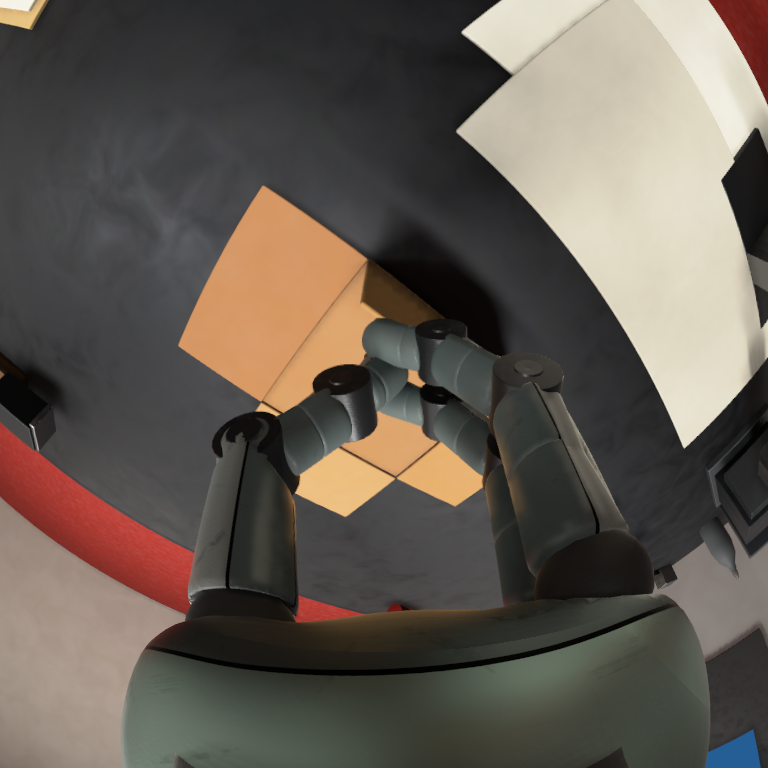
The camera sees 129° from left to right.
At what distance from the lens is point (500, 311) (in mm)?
273

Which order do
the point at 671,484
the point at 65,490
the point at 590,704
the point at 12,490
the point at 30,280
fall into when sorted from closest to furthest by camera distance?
the point at 590,704 < the point at 30,280 < the point at 671,484 < the point at 65,490 < the point at 12,490

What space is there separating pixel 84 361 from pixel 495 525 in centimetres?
43.8

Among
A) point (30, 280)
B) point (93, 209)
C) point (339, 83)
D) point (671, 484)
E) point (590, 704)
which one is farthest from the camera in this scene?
point (671, 484)

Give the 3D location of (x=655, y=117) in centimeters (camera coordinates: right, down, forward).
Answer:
(22.7, -22.3, 15.6)

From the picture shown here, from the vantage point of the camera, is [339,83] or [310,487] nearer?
[339,83]

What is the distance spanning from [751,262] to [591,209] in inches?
9.97

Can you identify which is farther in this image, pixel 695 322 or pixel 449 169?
pixel 695 322

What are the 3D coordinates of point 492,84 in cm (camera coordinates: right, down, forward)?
(7.9, -21.7, 17.1)

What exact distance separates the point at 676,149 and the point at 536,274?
0.193 meters

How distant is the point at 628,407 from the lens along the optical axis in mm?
334

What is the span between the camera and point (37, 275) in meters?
0.227

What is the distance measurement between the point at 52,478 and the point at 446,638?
3372 mm

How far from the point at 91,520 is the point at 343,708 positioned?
354.7 cm

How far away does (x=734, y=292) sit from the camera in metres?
0.235

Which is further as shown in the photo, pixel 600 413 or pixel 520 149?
pixel 600 413

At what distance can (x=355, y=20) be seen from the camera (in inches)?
5.63

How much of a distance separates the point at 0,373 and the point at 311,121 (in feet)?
1.730

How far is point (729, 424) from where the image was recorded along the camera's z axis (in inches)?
14.34

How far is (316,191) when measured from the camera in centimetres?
22.0

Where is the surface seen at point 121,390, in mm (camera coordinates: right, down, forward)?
(-303, 7, 313)

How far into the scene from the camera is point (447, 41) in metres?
0.153

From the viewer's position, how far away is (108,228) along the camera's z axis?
0.710 feet
